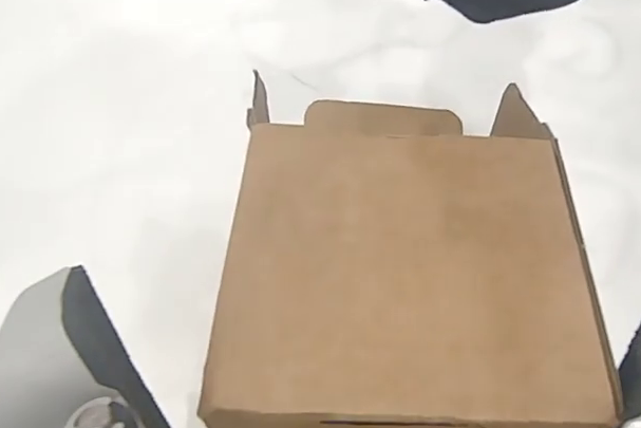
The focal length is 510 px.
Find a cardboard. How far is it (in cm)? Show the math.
Location: (408, 326)
Edges: (221, 281), (595, 295)
Size in pixels = √((595 − 221)² + (295 − 281)²) = 374 px
Physical size ≈ 7.6 cm
Distance = focal length × physical size ÷ size in pixels = 510 × 7.6 ÷ 374 = 10.4 cm
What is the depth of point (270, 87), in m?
0.27
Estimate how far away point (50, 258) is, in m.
0.20
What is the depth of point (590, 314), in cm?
10.3
